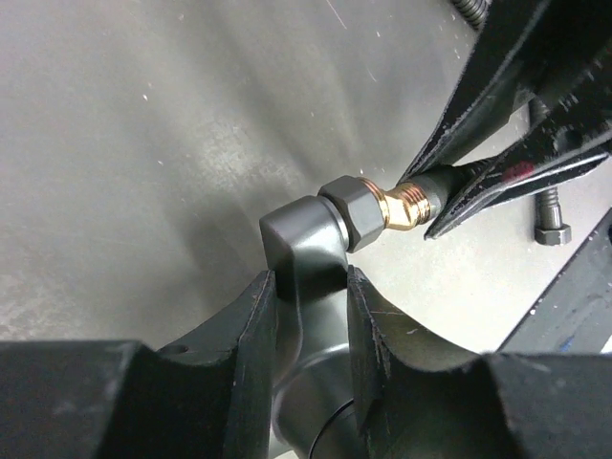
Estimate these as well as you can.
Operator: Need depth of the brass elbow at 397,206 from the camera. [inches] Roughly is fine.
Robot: About 6 inches.
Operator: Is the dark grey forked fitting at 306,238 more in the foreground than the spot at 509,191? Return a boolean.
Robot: True
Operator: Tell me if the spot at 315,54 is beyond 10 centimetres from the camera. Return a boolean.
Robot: True
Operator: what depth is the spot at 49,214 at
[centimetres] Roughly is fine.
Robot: About 15 centimetres.
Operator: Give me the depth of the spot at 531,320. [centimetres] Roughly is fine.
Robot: About 31 centimetres.
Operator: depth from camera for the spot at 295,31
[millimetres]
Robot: About 188 millimetres.
